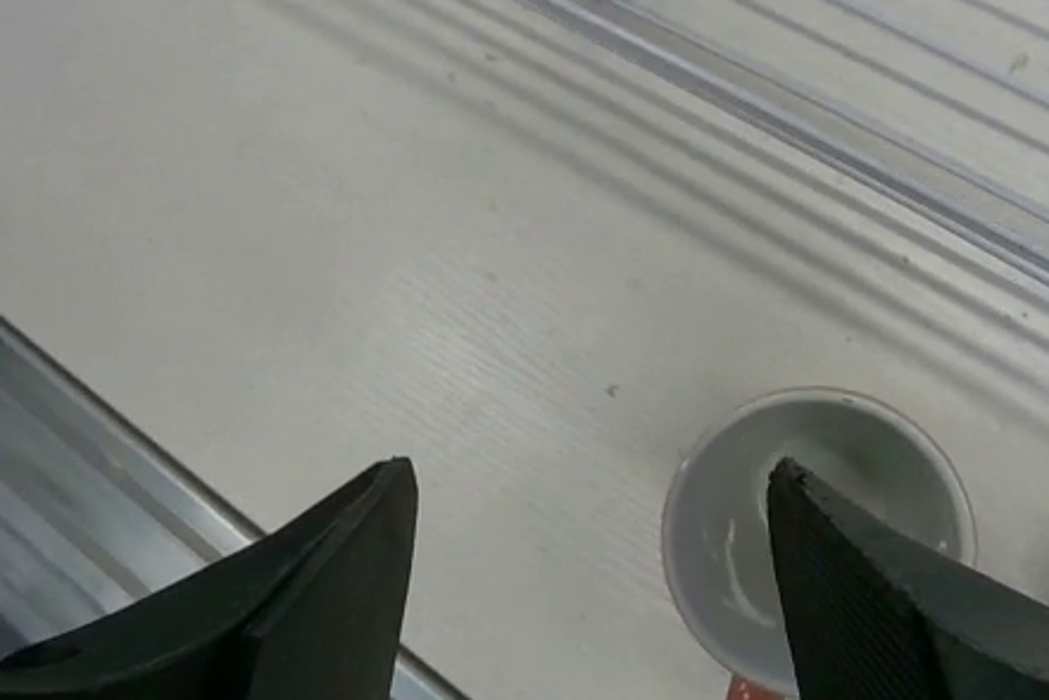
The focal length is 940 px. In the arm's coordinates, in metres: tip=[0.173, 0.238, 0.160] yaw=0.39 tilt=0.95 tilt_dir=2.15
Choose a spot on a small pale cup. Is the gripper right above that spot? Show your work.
Small pale cup: at (883, 465)
Where the gripper would land: (714, 423)
Gap right in the picture ≈ 0.048 m
Gap up in the picture ≈ -0.007 m
Picture right, in the arm's axes = (cos(yaw), sin(yaw)) = (cos(0.39), sin(0.39)) = (0.925, 0.380)
Picture up, in the arm's axes = (-sin(yaw), cos(yaw)) = (-0.380, 0.925)
Move = gap right × picture right + gap up × picture up = 0.048 × (0.925, 0.380) + (-0.007) × (-0.380, 0.925) = (0.047, 0.012) m
Goal = tip + move = (0.173, 0.238) + (0.047, 0.012) = (0.220, 0.250) m
Length of the move = √(0.047² + 0.012²) = 0.049 m
Lined up (within 0.02 m)? 0.049 ≥ 0.02, so no
